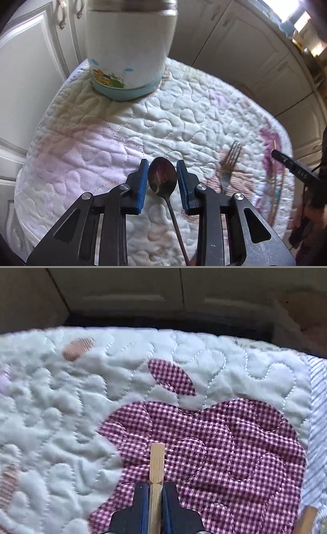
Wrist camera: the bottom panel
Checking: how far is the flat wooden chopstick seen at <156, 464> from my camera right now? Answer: About 12.0cm.
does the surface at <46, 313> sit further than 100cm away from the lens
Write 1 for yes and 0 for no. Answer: 0
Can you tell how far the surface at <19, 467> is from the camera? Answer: About 14.6cm.
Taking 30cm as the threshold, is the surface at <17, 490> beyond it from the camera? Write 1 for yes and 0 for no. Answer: 0
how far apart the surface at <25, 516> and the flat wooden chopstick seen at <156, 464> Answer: About 9.7cm.
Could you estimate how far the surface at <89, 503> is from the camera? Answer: About 13.0cm.
